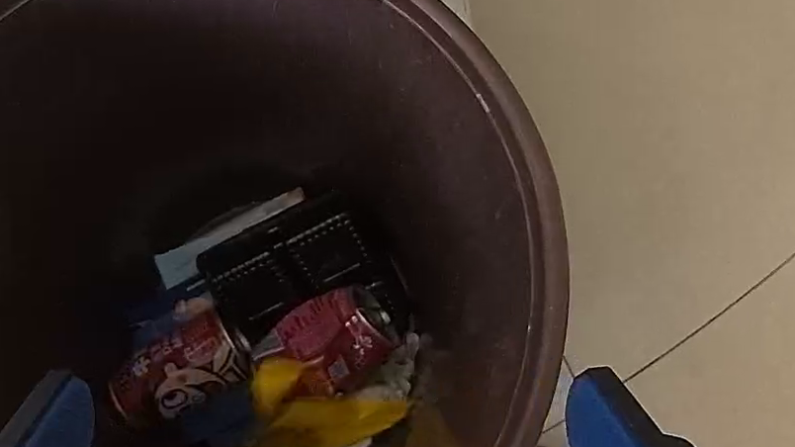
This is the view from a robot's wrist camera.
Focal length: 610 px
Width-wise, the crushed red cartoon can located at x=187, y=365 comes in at 47 mm.
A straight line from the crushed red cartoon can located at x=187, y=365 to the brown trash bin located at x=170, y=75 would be 170 mm long.
